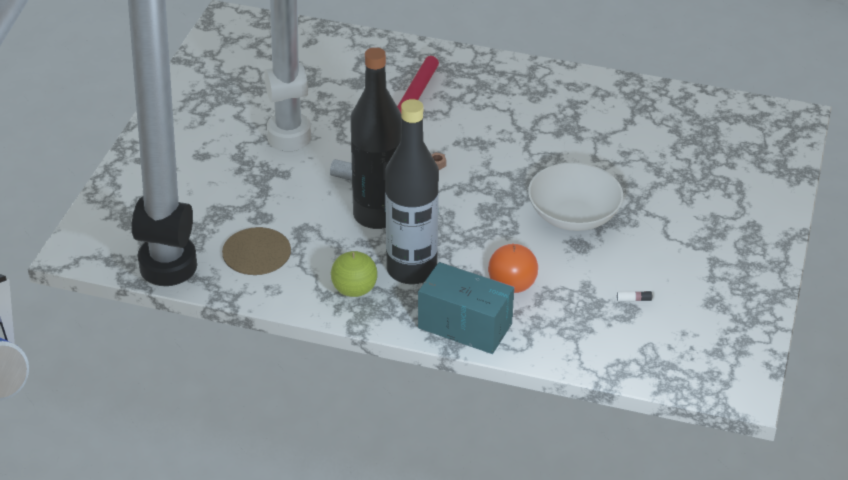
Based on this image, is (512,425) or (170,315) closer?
(512,425)

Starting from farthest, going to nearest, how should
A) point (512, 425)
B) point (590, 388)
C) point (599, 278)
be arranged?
point (512, 425) → point (599, 278) → point (590, 388)

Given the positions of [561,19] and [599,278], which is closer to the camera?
[599,278]

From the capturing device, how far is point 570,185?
2596mm

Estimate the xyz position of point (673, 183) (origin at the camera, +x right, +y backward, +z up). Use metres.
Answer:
(0.394, -2.623, 0.089)

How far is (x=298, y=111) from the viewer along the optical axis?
2.65 meters

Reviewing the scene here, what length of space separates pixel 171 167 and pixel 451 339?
18.27 inches

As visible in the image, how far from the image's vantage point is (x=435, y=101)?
109.32 inches

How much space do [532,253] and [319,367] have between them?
1.28 metres

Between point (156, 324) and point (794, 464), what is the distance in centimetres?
141.8

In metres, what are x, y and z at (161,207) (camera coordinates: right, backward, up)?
(-0.374, -2.362, 0.046)

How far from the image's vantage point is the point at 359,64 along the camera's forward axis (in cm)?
285.3

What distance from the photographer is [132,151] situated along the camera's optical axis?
2672mm

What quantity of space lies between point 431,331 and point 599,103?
612mm

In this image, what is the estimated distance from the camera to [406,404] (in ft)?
11.60

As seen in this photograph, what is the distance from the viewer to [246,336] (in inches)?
144.94

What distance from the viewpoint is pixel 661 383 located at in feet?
7.55

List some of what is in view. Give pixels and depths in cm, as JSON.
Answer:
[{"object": "bottle", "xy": [411, 202], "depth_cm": 234.0}, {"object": "box", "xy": [465, 307], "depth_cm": 230.5}]
